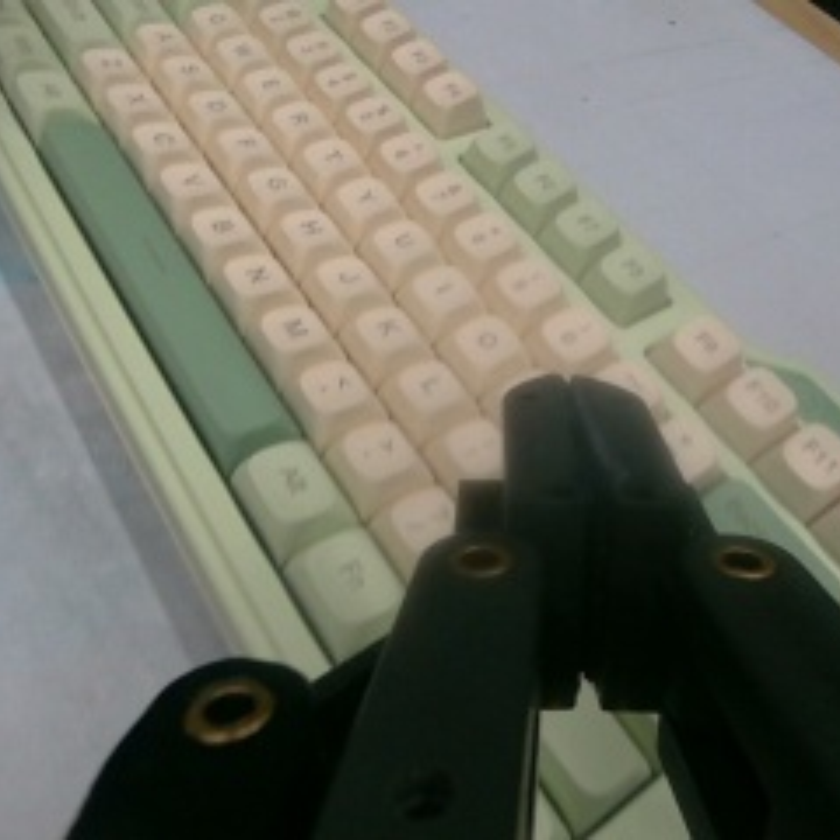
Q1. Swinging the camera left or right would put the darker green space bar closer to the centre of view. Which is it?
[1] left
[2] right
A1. 1

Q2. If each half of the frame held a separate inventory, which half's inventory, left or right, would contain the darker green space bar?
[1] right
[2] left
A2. 2

